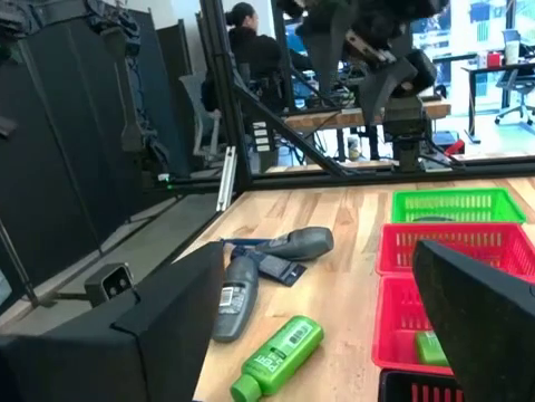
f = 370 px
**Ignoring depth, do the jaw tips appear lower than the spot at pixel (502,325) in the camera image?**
no

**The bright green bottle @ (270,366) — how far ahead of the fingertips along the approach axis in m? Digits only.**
0.141

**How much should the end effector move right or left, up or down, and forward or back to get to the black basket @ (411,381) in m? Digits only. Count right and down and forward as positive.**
0.069, 0.142, 0.087

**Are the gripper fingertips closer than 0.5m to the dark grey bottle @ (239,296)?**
yes

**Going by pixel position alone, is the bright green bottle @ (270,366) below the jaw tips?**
yes

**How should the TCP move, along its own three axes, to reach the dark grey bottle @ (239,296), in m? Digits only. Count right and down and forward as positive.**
-0.069, 0.183, 0.239

